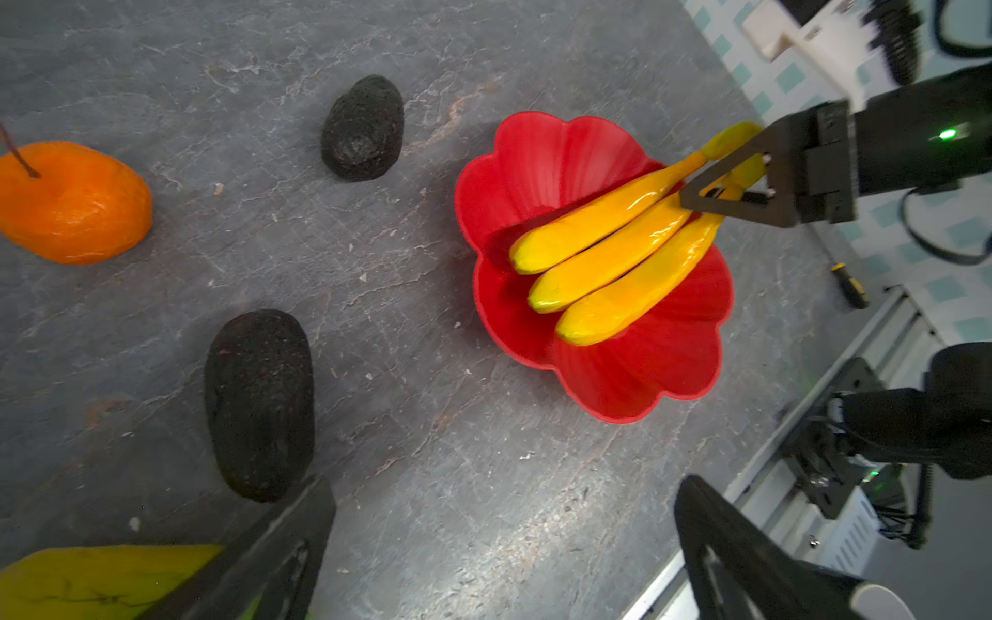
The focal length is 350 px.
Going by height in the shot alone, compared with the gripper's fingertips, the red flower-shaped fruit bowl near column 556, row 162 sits higher.
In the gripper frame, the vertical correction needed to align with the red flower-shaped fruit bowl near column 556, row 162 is 5.1 cm up.
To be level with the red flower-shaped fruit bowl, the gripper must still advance 28.4 cm.
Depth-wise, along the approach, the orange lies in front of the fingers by 13.0 cm.
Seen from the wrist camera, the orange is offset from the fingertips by 21.1 cm left.
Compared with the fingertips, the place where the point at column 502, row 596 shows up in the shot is lower.
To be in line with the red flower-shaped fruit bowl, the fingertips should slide 5.7 cm right.
